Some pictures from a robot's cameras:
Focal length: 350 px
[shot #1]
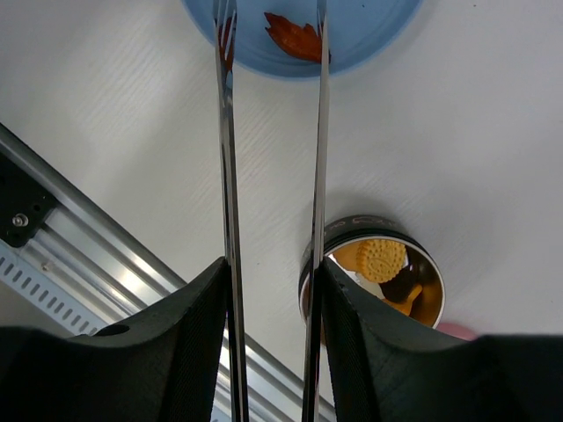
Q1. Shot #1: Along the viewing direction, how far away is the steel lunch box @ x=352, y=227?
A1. 28.9 centimeters

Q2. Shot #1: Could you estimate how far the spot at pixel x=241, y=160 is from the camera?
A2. 31.8 centimeters

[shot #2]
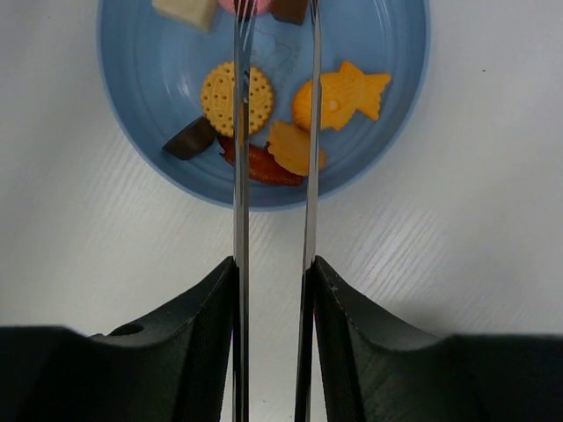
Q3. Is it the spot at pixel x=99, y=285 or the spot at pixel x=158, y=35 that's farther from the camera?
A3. the spot at pixel x=99, y=285

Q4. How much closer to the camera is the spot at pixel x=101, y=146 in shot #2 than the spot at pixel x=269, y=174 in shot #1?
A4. 7.5 centimeters

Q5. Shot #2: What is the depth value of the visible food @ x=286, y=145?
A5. 21.2 centimeters

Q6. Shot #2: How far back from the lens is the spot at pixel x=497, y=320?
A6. 25.0 centimeters

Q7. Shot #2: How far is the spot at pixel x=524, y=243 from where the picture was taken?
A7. 23.9 centimeters

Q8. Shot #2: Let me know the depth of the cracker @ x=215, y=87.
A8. 22.0 centimeters

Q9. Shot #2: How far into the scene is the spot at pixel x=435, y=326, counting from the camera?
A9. 25.4 centimeters

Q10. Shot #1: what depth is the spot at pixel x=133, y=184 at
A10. 33.0 centimeters

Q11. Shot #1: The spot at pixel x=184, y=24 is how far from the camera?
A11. 28.7 centimeters

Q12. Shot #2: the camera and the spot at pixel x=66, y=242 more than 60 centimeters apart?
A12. nope

